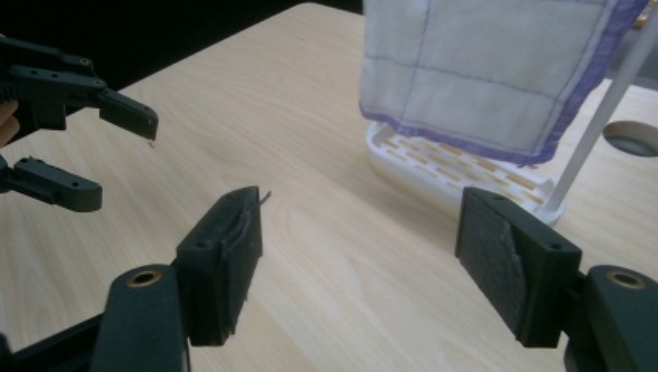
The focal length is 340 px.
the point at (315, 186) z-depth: 12.2 in
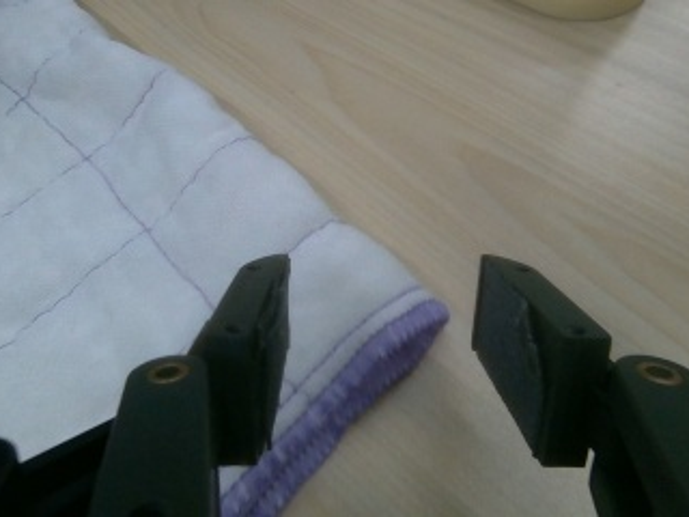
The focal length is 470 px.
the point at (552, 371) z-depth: 2.8 in
